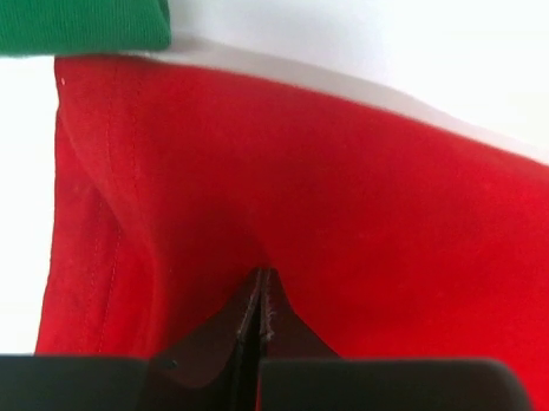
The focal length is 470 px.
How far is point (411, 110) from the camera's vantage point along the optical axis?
0.14 meters

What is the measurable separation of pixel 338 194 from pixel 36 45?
88mm

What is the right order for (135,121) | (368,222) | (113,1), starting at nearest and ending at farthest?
(113,1) → (135,121) → (368,222)

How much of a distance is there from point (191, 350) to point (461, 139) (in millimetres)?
112

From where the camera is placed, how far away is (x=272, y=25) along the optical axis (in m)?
0.13

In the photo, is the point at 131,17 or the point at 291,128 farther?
the point at 291,128

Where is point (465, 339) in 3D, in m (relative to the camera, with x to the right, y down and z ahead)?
(0.070, 0.049, 0.166)

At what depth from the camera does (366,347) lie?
0.16 m

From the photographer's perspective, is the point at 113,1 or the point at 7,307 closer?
the point at 113,1

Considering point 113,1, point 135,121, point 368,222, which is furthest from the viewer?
point 368,222

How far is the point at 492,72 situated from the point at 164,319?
0.13 meters

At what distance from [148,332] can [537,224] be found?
13.5 centimetres

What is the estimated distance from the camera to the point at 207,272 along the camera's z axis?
0.453ft

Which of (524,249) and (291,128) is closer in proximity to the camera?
(291,128)

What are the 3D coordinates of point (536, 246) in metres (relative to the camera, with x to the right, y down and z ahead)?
(0.092, 0.014, 0.160)

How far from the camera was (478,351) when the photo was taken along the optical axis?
0.17 meters

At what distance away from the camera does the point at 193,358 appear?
3.03 inches

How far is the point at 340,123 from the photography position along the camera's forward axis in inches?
5.44

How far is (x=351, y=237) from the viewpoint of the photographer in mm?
147

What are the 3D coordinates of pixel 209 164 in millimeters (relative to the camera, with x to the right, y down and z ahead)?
(-18, -11, 132)

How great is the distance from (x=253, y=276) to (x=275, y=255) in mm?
13

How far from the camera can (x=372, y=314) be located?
0.16 metres

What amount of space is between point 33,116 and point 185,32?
0.05 m
